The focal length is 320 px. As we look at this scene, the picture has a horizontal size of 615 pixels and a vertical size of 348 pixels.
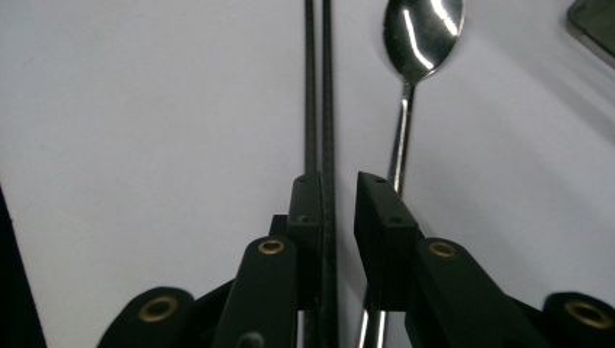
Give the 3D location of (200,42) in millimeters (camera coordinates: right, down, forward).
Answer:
(-56, -70, 167)

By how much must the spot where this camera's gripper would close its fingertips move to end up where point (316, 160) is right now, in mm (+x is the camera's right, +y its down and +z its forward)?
(-5, -13, 25)

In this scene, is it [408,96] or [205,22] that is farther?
[205,22]

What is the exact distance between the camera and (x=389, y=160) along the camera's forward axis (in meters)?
0.134

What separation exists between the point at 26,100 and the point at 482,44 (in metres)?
0.233

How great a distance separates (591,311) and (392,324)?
0.065m

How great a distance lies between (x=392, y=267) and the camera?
71mm

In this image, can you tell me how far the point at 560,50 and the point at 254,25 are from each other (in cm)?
15.0

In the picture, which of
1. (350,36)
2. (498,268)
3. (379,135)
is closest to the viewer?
(498,268)

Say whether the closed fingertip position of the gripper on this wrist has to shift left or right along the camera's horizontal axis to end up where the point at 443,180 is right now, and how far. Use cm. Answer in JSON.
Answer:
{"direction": "right", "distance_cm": 4.7}

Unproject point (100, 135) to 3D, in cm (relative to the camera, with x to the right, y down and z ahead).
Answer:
(-10.0, -1.9, 15.1)

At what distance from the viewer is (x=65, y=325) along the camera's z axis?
0.121 metres

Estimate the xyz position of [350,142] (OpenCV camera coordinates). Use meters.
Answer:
(0.019, -0.014, 0.138)

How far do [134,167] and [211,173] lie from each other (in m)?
0.037

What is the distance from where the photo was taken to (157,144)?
0.147 meters

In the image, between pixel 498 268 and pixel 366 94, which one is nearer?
pixel 498 268

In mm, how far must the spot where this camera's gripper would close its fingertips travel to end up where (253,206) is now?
37

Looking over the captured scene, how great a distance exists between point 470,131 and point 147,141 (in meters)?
0.146

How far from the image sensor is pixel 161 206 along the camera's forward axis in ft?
0.443

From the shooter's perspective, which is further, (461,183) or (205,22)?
(205,22)

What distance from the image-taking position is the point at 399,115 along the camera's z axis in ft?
0.463

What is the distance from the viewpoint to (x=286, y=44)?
0.530 feet

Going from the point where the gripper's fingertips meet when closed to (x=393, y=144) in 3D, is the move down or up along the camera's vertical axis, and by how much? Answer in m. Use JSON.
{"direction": "up", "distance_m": 0.019}

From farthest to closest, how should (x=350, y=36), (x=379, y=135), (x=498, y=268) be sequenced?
(x=350, y=36), (x=379, y=135), (x=498, y=268)

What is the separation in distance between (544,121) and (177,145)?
16.3cm

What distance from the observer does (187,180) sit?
139 millimetres

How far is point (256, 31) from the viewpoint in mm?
166
